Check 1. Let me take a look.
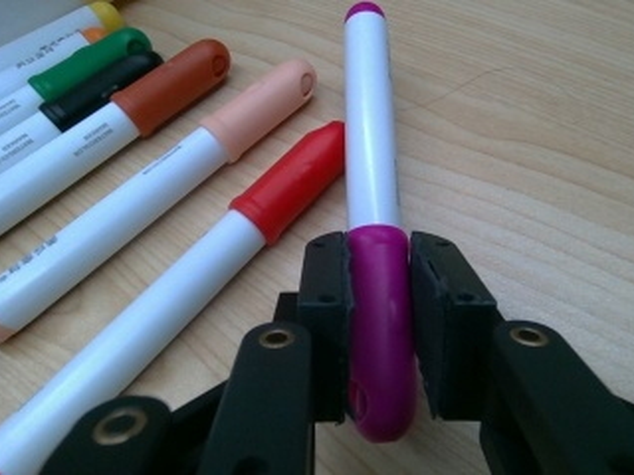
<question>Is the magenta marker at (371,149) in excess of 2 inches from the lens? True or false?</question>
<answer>true</answer>
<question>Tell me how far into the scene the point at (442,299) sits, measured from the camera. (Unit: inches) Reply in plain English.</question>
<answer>That's 2.8 inches.</answer>
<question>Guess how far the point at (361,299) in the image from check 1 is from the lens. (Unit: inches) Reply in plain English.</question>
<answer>3.5 inches.</answer>
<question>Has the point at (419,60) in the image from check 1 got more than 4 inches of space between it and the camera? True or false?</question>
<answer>true</answer>
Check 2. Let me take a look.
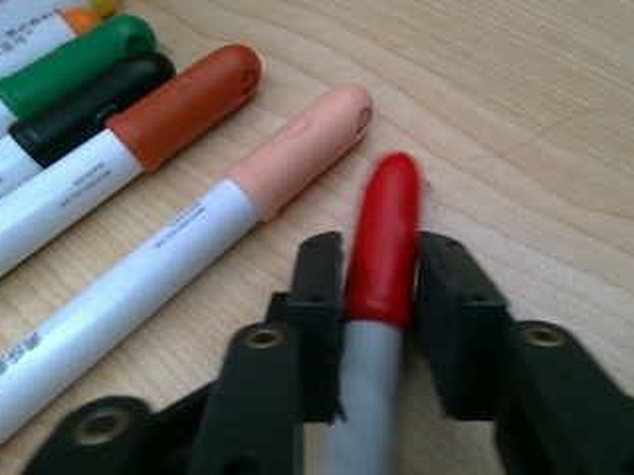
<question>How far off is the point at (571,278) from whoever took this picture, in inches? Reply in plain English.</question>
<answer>Roughly 4.4 inches.</answer>
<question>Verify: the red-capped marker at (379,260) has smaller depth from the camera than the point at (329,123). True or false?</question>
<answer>true</answer>
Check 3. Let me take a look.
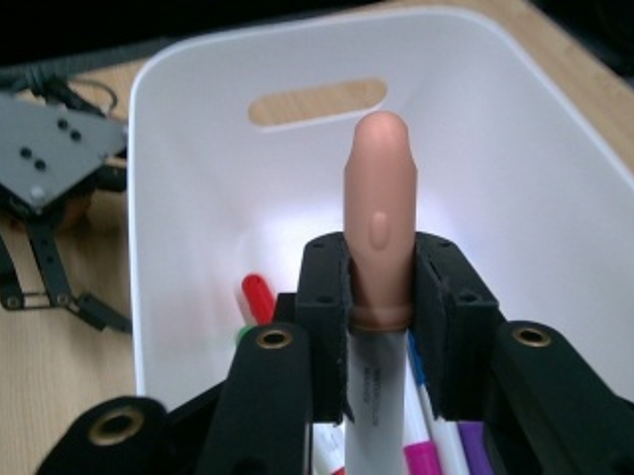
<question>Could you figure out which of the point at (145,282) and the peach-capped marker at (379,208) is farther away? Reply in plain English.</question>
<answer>Looks like the point at (145,282).</answer>
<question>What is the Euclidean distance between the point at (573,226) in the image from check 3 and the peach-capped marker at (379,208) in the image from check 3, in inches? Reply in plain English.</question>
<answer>approx 5.6 inches</answer>
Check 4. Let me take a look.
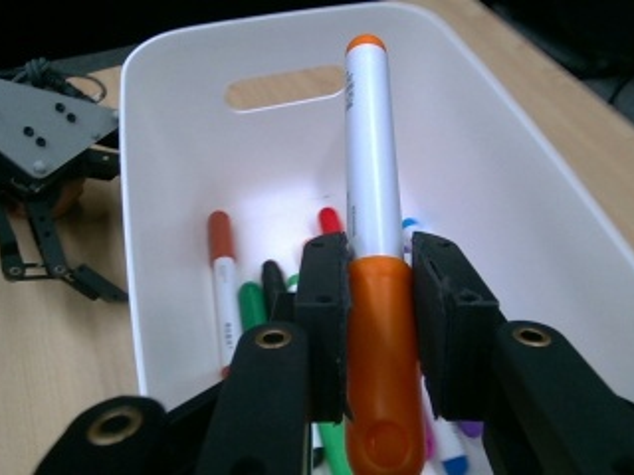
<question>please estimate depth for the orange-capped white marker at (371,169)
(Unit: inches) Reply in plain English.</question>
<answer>I'd say 4.1 inches.</answer>
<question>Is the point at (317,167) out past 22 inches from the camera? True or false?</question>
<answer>false</answer>
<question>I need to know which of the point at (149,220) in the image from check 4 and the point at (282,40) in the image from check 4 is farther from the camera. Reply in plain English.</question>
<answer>The point at (282,40) in the image from check 4 is the more distant one.</answer>
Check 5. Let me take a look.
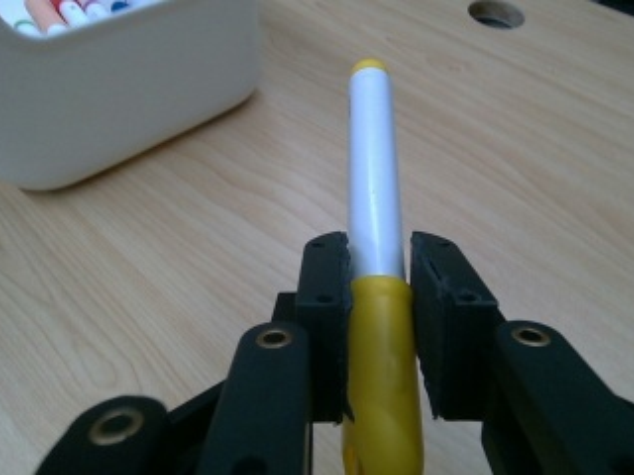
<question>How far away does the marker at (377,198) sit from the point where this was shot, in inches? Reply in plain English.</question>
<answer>Depth: 5.1 inches.</answer>
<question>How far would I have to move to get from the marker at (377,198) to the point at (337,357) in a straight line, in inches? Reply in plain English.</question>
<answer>The distance is about 2.5 inches.</answer>
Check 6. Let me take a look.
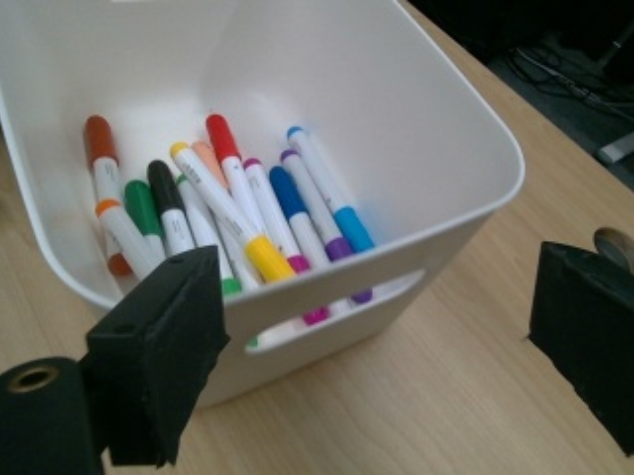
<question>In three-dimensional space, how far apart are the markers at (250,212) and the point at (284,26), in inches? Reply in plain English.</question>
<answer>About 5.7 inches.</answer>
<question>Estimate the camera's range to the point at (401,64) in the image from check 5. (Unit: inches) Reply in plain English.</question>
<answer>It's about 12.6 inches away.</answer>
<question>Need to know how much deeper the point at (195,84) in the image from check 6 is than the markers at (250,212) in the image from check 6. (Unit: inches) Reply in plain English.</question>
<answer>Something like 2.4 inches.</answer>
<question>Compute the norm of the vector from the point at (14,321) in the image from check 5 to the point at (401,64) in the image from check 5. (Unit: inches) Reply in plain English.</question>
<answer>Close to 11.3 inches.</answer>
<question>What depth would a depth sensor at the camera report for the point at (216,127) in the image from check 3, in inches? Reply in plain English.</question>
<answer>Roughly 9.6 inches.</answer>
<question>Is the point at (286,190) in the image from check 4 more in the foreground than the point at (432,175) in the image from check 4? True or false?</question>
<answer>false</answer>
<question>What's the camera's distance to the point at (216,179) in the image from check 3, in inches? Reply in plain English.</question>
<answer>Somewhere near 10.6 inches.</answer>
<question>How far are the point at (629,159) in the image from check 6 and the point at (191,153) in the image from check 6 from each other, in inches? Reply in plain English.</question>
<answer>Just about 70.8 inches.</answer>
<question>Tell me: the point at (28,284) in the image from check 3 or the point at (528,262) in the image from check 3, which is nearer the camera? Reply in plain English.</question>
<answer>I'd say the point at (528,262) in the image from check 3.</answer>
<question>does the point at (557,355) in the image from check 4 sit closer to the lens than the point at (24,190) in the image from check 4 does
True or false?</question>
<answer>true</answer>
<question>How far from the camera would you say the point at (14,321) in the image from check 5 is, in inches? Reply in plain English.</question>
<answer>It's 8.1 inches away.</answer>
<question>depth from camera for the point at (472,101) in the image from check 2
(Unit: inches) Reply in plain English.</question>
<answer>About 5.4 inches from the camera.</answer>
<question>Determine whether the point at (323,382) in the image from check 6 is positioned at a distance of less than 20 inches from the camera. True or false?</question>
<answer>true</answer>
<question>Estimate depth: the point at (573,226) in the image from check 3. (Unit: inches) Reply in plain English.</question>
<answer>I'd estimate 7.5 inches.</answer>
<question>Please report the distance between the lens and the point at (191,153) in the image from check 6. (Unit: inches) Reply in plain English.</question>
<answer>The point at (191,153) in the image from check 6 sits about 11.4 inches away.</answer>
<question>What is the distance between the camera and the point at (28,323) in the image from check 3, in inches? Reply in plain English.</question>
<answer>I'd say 11.4 inches.</answer>
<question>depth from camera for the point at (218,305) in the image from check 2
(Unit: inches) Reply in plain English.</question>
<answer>Looks like 4.5 inches.</answer>
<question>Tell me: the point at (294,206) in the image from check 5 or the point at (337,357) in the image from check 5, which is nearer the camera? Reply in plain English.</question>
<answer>Pretty sure it's the point at (337,357) in the image from check 5.</answer>
